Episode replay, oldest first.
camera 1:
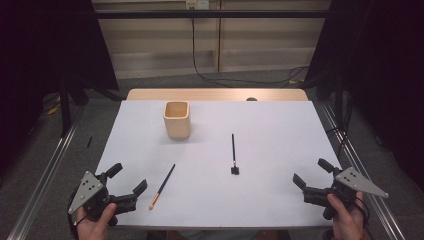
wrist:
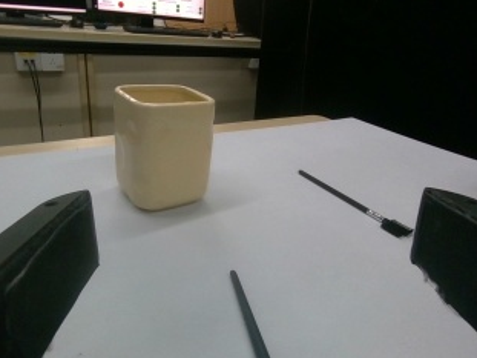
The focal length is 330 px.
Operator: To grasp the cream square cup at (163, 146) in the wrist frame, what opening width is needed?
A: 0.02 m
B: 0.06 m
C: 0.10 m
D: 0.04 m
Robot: C: 0.10 m
